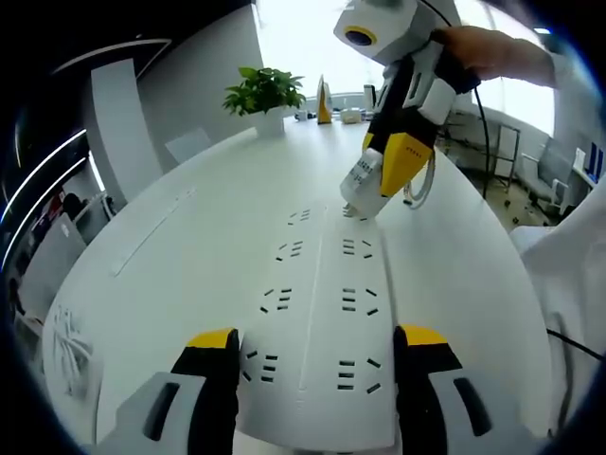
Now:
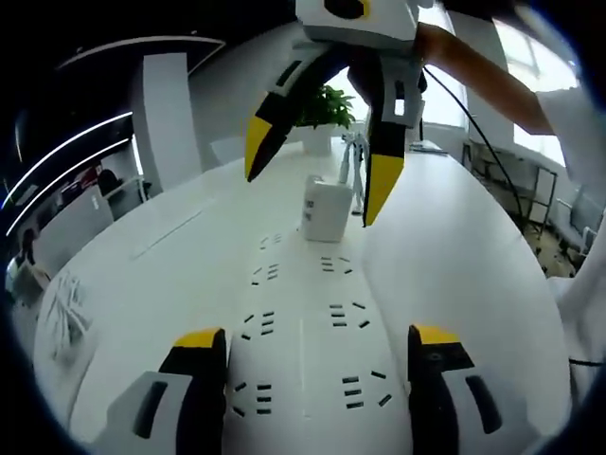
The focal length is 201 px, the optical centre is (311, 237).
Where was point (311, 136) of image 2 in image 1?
[263, 120]
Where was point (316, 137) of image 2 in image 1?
[268, 121]
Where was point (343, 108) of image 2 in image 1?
[292, 89]
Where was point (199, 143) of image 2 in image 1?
[155, 146]
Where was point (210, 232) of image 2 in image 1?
[182, 229]
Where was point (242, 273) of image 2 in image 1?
[217, 258]
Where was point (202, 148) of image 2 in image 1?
[159, 150]
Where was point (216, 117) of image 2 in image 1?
[168, 116]
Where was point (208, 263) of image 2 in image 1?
[186, 257]
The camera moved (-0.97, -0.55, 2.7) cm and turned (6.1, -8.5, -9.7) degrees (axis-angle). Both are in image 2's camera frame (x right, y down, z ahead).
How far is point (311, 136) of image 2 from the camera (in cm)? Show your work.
Match in image 1: (263, 120)
Lens distortion: too large to triangulate
Depth by eye ~ 78.1 cm
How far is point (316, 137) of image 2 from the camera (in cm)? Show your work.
Match in image 1: (268, 121)
Lens distortion: too large to triangulate
Depth by eye ~ 78.2 cm
